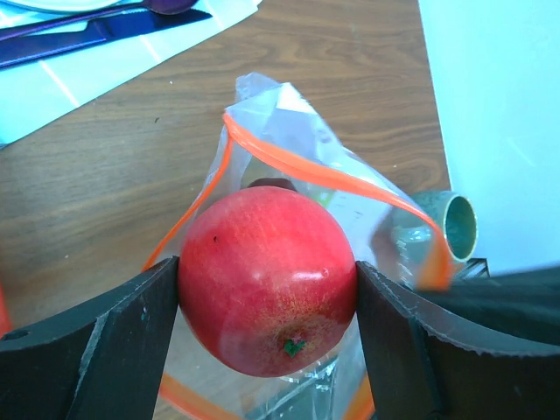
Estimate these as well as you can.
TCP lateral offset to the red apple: 0.3cm right
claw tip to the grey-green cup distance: 41.6cm
